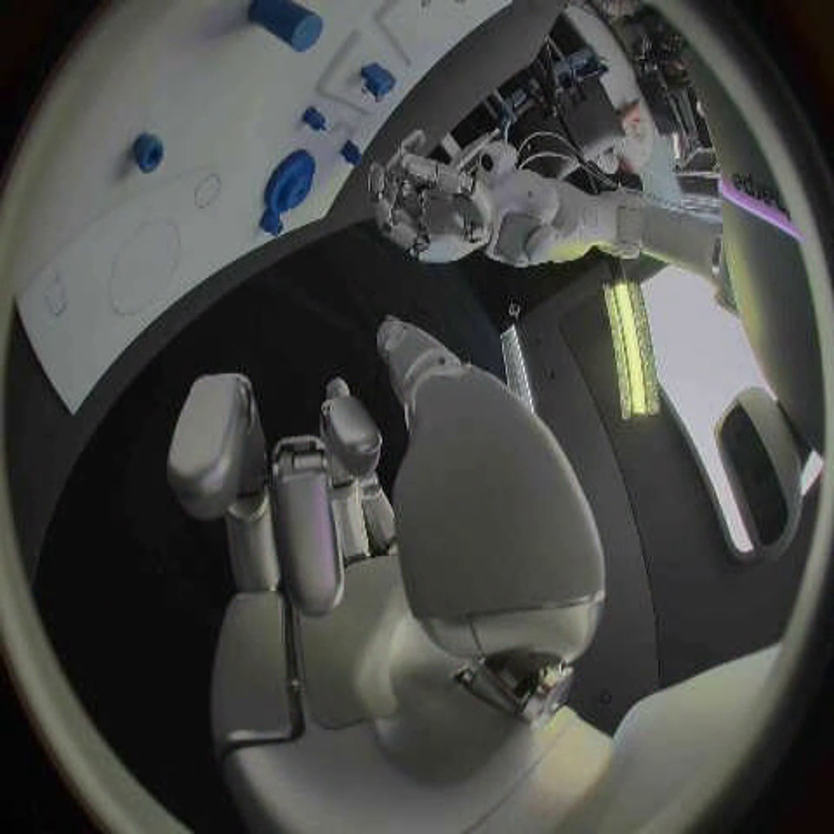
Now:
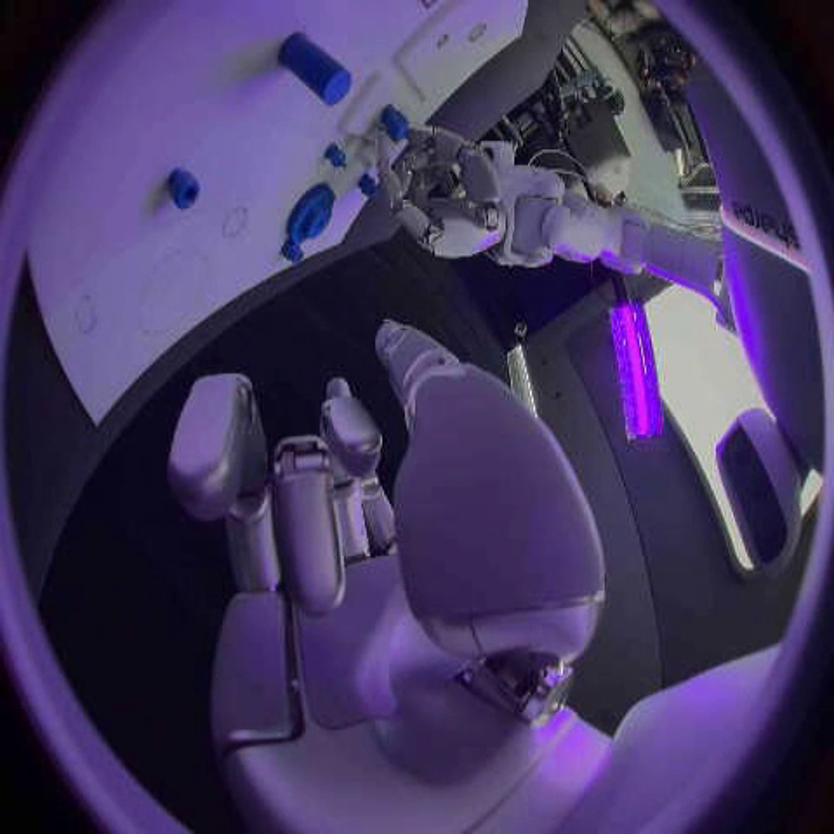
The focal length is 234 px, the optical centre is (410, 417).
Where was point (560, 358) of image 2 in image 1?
[554, 338]
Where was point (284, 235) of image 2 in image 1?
[262, 206]
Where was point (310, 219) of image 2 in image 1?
[289, 189]
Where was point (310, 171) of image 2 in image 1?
[287, 135]
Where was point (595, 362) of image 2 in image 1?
[589, 342]
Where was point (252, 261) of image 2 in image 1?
[229, 234]
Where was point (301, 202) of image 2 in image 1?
[279, 169]
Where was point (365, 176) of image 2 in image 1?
[348, 143]
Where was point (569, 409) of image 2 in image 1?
[563, 389]
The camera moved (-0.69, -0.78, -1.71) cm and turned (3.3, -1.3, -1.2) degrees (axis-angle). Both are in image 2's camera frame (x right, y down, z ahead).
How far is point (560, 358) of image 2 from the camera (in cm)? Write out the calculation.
Same point in image 1: (554, 338)
Lens distortion: too large to triangulate
Depth by eye ≈ 205.5 cm
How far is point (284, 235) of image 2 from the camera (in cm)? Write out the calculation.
Same point in image 1: (262, 206)
Lens distortion: too large to triangulate
Depth by eye ≈ 20.9 cm
